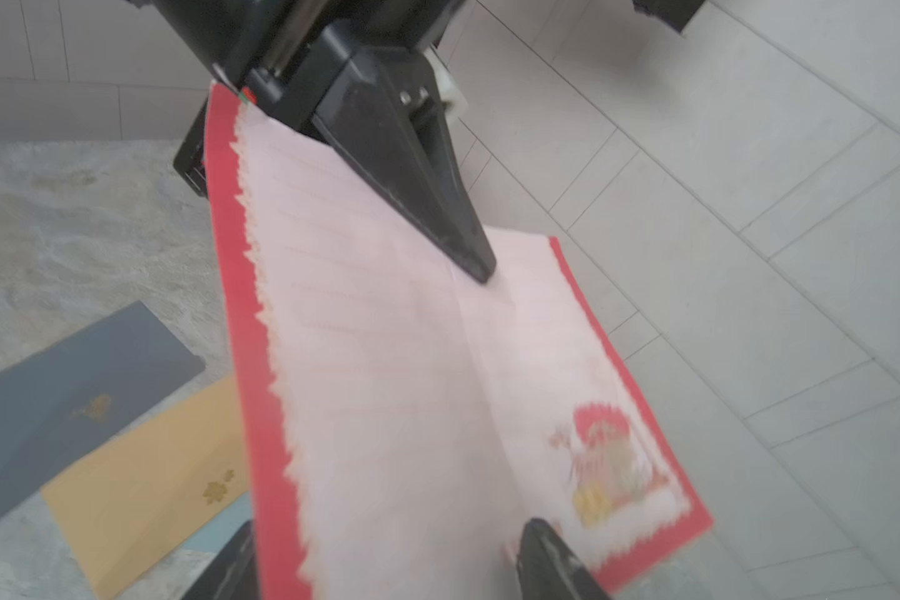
The distance from the fingertips to the sheet seen at <444, 409> is 3cm.
I need to move sideways to line up with the pale yellow envelope, and the move is 22cm to the left.
Depth-wise, along the approach, the pale yellow envelope lies in front of the fingers by 21cm.
